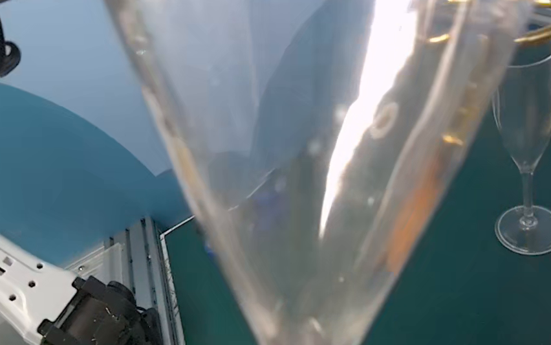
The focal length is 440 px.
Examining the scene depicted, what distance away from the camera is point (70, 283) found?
442mm

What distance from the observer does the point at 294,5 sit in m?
0.101

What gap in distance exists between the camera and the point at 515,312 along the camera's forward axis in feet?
1.371

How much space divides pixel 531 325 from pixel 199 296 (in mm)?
401

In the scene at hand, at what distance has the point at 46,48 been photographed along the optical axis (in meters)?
0.628

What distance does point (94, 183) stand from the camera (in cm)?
74.1

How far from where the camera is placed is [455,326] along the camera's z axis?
431 millimetres

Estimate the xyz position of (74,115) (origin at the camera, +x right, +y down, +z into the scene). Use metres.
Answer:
(-0.306, -0.083, 0.682)

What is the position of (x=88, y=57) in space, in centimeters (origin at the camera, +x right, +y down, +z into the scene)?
(-27.2, -15.9, 65.0)

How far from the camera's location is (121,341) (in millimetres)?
450

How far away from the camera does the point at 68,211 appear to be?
2.462 ft

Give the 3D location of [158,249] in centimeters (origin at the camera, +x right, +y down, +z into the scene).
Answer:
(-18.7, 11.4, 71.1)

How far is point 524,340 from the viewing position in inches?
15.61
